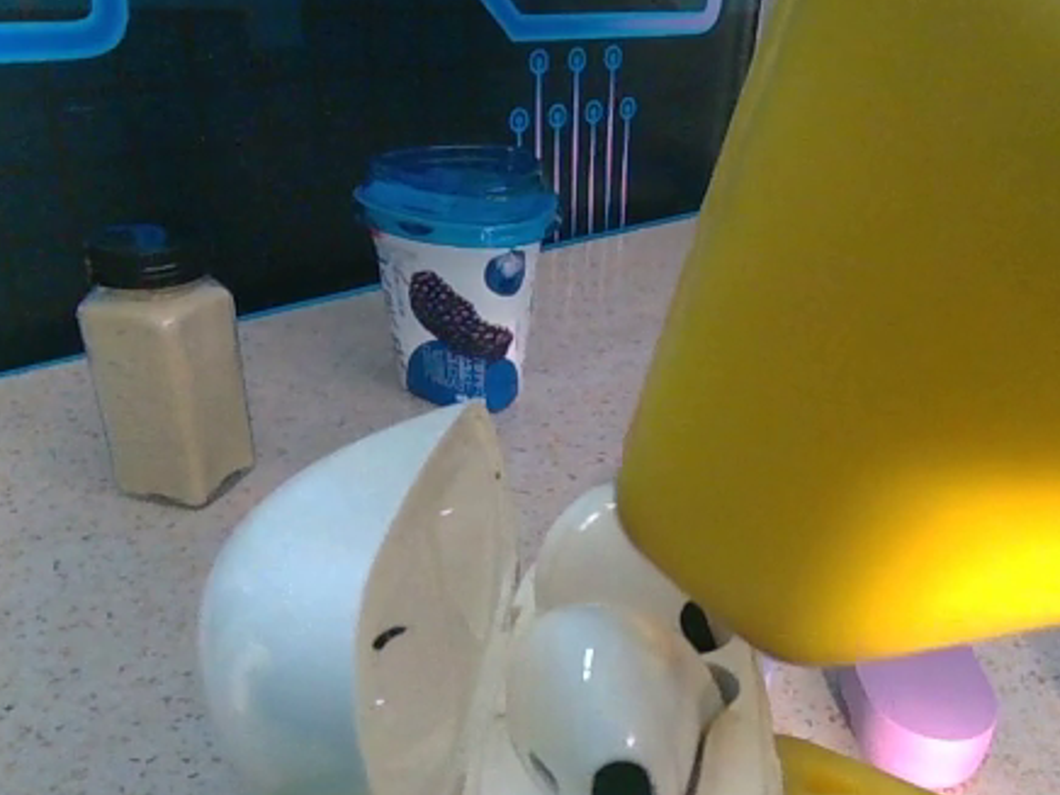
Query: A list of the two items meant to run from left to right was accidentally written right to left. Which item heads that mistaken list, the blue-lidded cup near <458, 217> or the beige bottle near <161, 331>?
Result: the blue-lidded cup
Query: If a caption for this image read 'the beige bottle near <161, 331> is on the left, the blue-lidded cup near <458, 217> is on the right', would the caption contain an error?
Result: no
